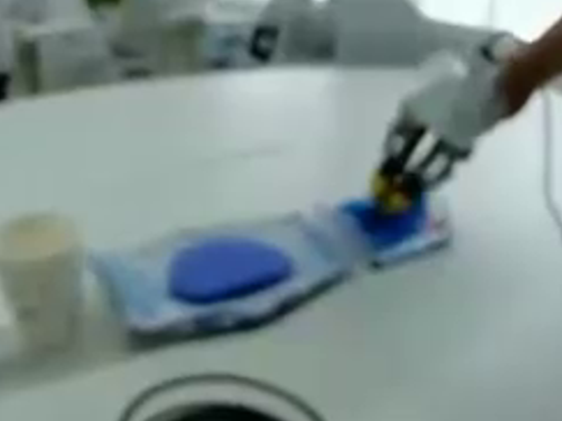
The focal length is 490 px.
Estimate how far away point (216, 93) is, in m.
1.046
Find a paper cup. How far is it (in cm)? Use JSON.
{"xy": [38, 255], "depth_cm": 29.9}
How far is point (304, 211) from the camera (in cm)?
53.1
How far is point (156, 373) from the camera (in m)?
0.321
